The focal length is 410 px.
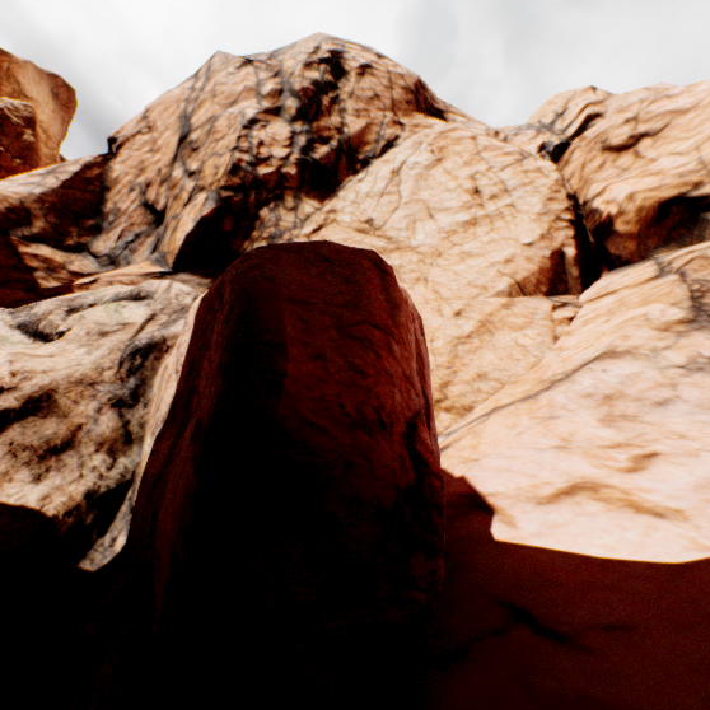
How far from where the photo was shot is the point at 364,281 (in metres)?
3.18

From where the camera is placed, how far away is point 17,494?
3910 millimetres

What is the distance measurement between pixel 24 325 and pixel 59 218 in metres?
14.2

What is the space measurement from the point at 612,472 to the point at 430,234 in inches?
489

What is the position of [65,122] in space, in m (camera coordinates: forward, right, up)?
(58.68, -42.94, 34.41)

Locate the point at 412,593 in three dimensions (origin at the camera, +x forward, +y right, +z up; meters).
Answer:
(2.38, 0.33, -1.39)

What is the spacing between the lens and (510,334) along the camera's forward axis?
10.9 m

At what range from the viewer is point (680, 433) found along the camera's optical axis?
20.4ft

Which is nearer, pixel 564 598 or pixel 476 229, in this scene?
pixel 564 598

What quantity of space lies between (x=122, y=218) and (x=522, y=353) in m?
19.6

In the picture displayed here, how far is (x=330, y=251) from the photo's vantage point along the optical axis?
3.55m

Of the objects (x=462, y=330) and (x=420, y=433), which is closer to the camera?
(x=420, y=433)

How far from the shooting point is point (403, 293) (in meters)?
4.41

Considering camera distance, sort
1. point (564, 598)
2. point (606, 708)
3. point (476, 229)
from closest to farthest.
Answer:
point (606, 708), point (564, 598), point (476, 229)

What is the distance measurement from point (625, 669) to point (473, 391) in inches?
291

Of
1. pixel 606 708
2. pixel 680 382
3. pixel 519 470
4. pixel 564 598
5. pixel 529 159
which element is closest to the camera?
pixel 606 708

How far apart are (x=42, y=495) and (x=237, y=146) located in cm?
1627

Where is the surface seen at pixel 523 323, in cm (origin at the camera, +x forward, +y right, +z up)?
(1130, 456, 84)

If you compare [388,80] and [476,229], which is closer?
[476,229]

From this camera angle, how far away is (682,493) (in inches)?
178

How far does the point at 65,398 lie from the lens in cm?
480

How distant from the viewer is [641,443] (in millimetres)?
5931

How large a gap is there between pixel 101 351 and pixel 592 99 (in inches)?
1035
